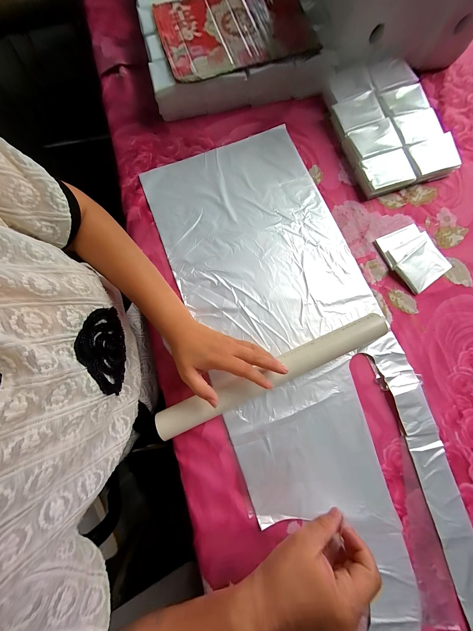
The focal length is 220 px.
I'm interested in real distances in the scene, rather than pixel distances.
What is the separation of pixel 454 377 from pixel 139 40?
812 mm

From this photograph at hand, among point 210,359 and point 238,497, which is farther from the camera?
point 238,497

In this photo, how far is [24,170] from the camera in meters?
0.203

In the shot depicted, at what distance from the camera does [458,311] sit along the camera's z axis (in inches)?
14.57

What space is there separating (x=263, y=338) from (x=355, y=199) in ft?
1.029

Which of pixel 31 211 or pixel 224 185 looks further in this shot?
pixel 224 185

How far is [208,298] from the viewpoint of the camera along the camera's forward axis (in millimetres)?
371

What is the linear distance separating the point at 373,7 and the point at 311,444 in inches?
26.89

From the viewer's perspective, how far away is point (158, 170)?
414 millimetres

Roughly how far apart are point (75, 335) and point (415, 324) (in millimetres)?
483

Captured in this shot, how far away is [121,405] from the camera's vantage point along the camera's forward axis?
0.937 ft

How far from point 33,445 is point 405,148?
0.658 m

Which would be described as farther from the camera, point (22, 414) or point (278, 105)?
point (278, 105)

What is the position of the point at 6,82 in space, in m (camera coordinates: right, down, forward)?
(-0.972, -0.986, 0.929)

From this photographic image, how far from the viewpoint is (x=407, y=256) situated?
1.231 feet

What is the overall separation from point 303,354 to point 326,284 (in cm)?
13.5

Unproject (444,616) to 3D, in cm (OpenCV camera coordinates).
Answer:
(26.7, 38.5, 27.8)

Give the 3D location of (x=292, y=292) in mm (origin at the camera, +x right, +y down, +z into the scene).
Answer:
(96, -39, 374)

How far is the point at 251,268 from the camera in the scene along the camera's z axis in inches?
15.09

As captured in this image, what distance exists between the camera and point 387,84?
0.418 meters

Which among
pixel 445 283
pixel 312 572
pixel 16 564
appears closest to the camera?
pixel 16 564

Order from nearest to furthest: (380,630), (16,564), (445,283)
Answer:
(16,564) → (380,630) → (445,283)

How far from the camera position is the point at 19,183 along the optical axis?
198mm
